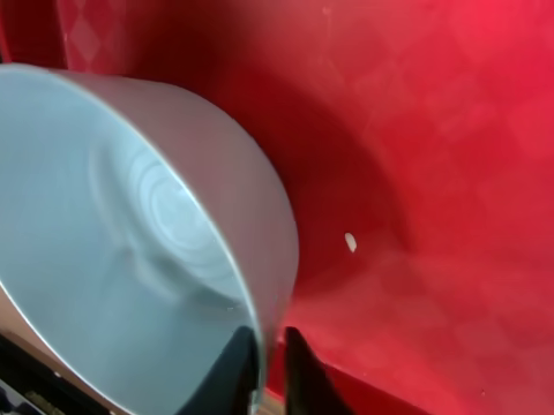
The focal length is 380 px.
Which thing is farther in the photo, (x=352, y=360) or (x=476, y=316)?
(x=352, y=360)

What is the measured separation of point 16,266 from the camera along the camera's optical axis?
0.419ft

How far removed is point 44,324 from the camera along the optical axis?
0.13m

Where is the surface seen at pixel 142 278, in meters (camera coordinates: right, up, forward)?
(-0.054, -0.029, 0.149)

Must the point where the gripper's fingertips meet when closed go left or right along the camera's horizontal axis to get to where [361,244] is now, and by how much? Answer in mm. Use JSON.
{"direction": "right", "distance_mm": 29}

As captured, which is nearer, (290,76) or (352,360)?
(290,76)

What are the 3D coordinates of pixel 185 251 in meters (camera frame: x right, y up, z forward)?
(-0.035, -0.017, 0.143)

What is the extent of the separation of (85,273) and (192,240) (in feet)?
0.14

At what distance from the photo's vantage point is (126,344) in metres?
0.14

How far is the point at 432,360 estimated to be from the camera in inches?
4.81

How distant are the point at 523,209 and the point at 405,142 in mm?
32

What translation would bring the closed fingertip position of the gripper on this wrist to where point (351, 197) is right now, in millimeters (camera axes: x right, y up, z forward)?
(25, 37, 15)

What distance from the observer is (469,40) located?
0.08m

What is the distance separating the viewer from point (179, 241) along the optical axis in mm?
142

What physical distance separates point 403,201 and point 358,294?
0.04 metres

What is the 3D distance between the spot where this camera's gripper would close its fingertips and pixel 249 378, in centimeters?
2.0

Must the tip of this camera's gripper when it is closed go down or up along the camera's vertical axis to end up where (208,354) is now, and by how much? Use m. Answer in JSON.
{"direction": "down", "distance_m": 0.019}

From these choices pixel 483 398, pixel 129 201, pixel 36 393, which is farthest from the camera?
pixel 36 393

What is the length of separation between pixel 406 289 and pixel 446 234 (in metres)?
0.02

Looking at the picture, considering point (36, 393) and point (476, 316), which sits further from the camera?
point (36, 393)

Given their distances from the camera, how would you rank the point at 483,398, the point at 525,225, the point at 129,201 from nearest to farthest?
the point at 525,225 < the point at 483,398 < the point at 129,201

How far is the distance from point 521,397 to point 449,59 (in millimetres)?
100

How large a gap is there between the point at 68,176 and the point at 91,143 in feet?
0.05

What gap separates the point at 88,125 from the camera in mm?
122

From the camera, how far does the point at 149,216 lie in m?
0.14

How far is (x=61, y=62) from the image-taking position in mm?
139

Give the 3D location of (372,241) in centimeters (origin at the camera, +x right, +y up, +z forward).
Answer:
(2.9, -1.0, 11.3)
